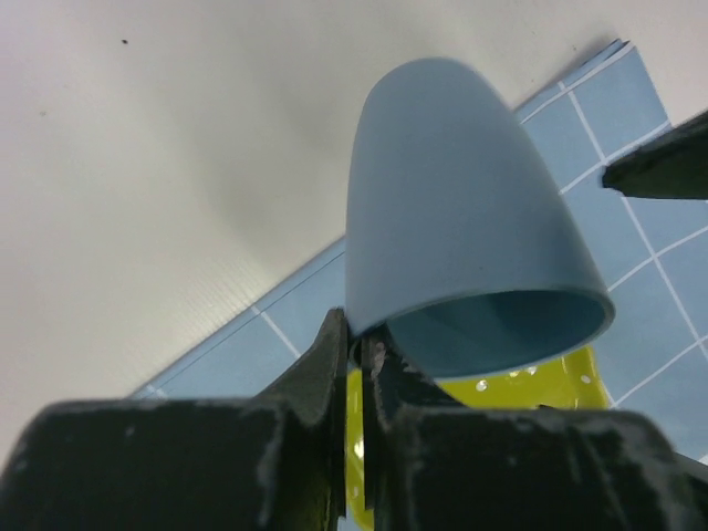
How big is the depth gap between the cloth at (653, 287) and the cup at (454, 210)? 20.4 centimeters.
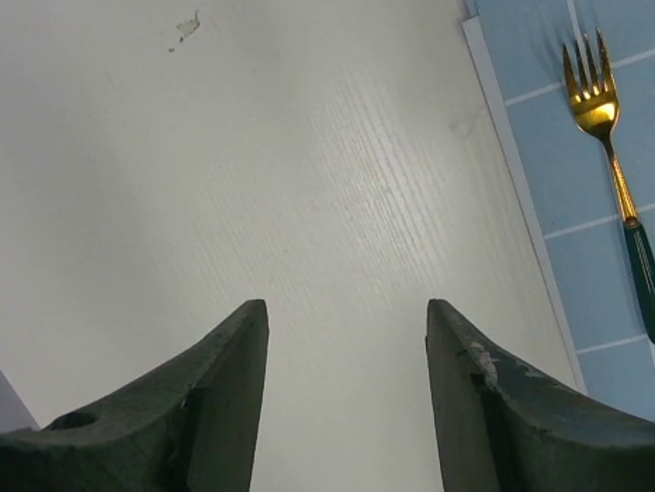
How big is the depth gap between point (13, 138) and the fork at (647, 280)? 5.3 centimeters.
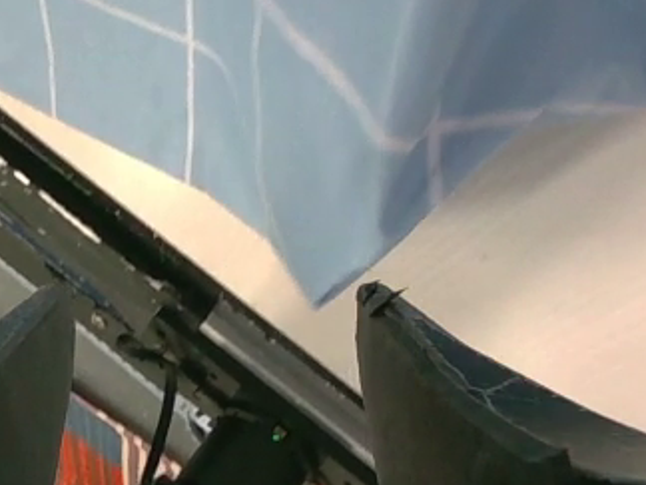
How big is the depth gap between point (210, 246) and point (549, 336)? 8.1 centimeters.
